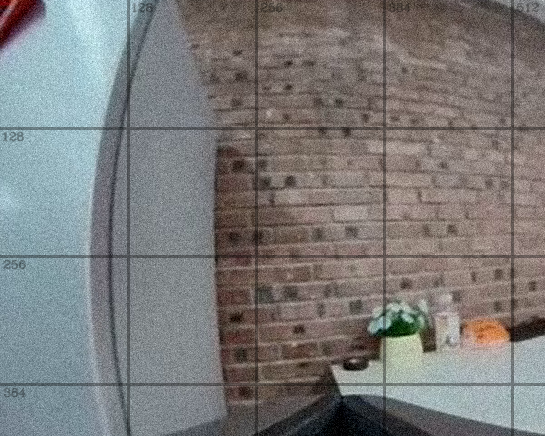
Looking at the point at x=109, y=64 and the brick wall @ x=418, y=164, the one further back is the brick wall @ x=418, y=164.
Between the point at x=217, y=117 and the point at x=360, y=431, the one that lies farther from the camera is the point at x=217, y=117.
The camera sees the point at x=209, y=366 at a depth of 60 centimeters.
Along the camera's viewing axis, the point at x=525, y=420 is 24 centimeters out.
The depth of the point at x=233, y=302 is 80 centimeters.
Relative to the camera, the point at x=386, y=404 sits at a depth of 8 centimeters.
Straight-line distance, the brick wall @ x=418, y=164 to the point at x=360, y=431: 96 centimeters.
